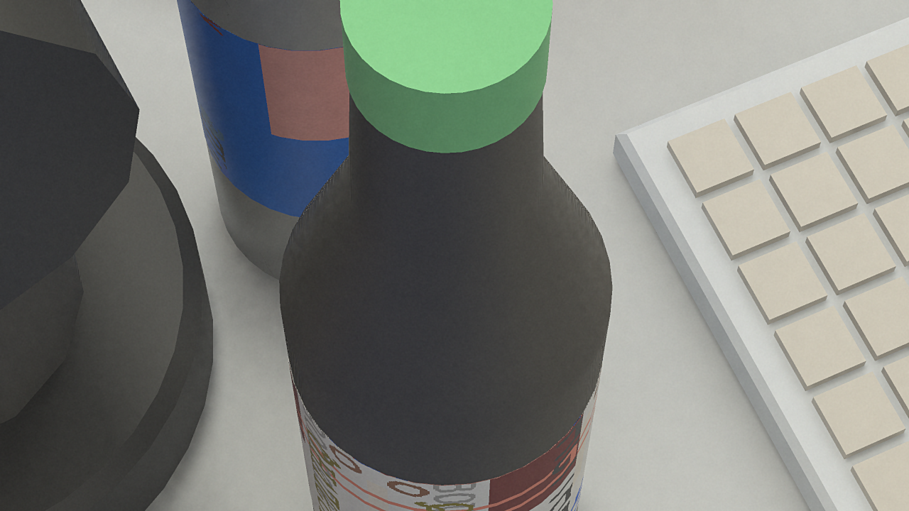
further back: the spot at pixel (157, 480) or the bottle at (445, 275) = The spot at pixel (157, 480).
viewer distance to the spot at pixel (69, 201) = 38.2 cm.
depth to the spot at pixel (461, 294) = 34.7 cm.
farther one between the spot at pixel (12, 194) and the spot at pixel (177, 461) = The spot at pixel (177, 461).
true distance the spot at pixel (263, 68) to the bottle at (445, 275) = 11.4 cm.
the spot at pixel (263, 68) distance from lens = 44.2 cm.
